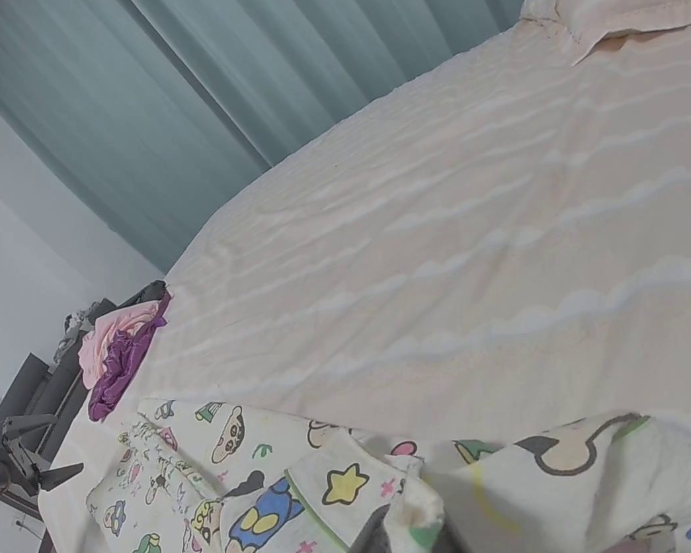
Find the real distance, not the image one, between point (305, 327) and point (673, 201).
30.8 cm
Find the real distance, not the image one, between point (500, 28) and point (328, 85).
74.5 cm
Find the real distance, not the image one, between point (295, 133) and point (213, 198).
70.5 cm
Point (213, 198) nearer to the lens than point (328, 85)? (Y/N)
N
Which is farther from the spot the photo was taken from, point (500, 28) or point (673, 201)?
Point (500, 28)
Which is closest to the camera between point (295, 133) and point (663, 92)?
Point (663, 92)
